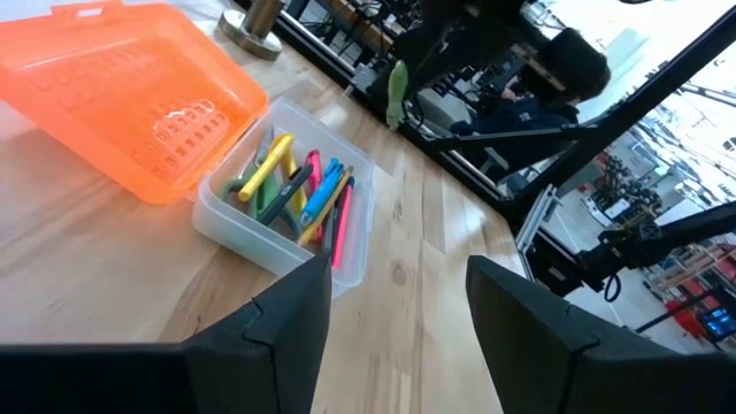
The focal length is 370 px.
[request] An arm moving in from the image's left side grabs the first object it reaches horizontally. Which is it, the black pen at (292, 185) or the lid at (119, 76)?
[reply] The lid.
[request] Asked to hand over the right-hand one of the two as seen in the picture, which would you give, the lid at (119, 76) or the black pen at (292, 185)?
[reply] The black pen.
